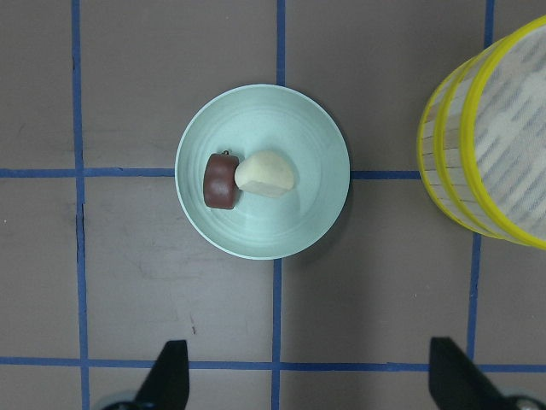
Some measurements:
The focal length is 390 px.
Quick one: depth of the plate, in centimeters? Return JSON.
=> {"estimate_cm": 46.8}
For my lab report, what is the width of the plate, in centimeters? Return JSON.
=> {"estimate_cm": 20.0}
